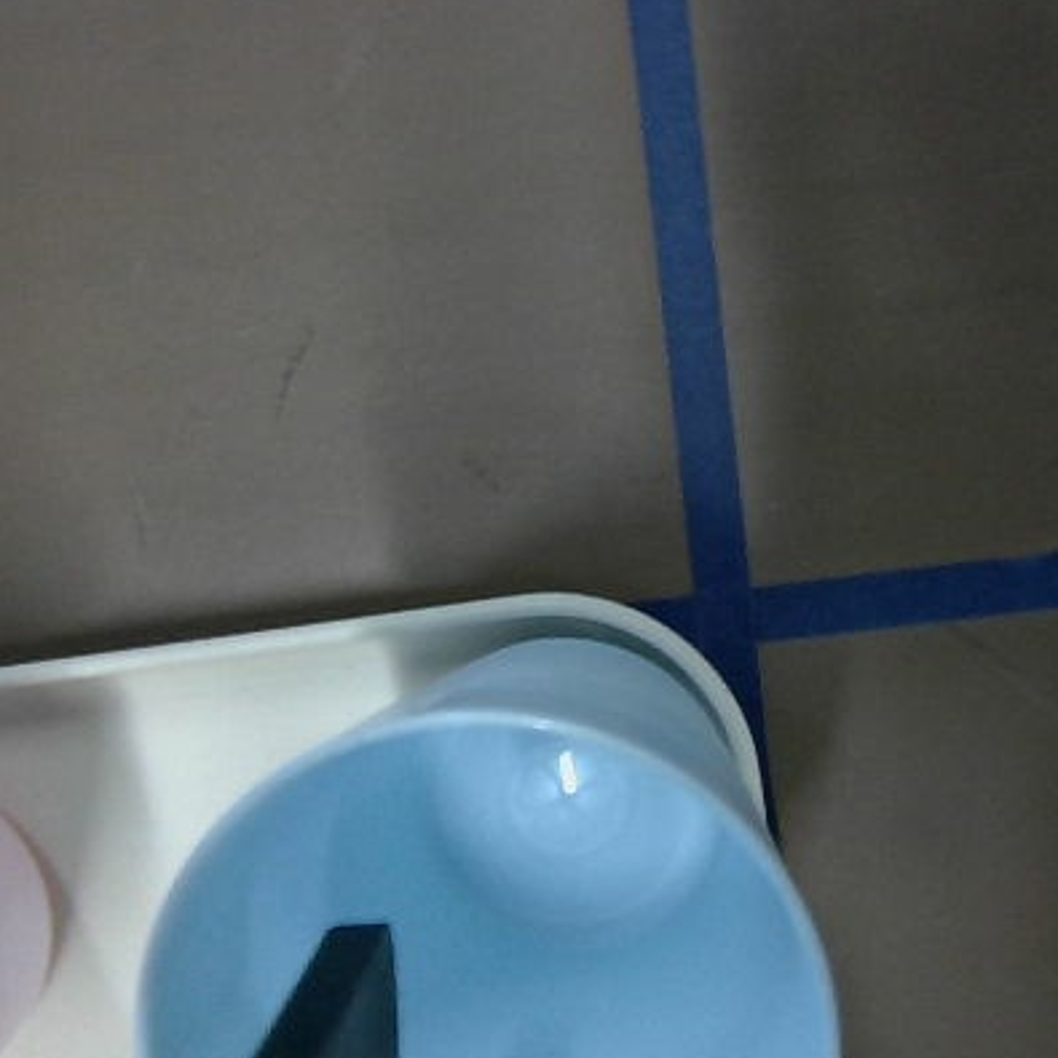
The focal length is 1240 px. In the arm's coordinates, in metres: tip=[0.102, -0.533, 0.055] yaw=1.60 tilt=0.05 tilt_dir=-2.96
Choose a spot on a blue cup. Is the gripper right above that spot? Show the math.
Blue cup: pixel (550, 826)
Going straight down, the gripper lands at: (786, 948)
Offset right in the picture ≈ -0.038 m
Offset up in the picture ≈ -0.002 m
Picture right, in the arm's axes = (cos(yaw), sin(yaw)) = (cos(1.60), sin(1.60)) = (-0.029, 1.000)
Picture up, in the arm's axes = (-sin(yaw), cos(yaw)) = (-1.000, -0.029)
Move = offset right × picture right + offset up × picture up = -0.038 × (-0.029, 1.000) + (-0.002) × (-1.000, -0.029) = (0.003, -0.038) m
Goal = tip + move = (0.102, -0.533) + (0.003, -0.038) = (0.105, -0.571) m
Length of the move = √(0.003² + (-0.038)²) = 0.038 m
Lined up (within 0.02 m)? 0.038 ≥ 0.02, so no
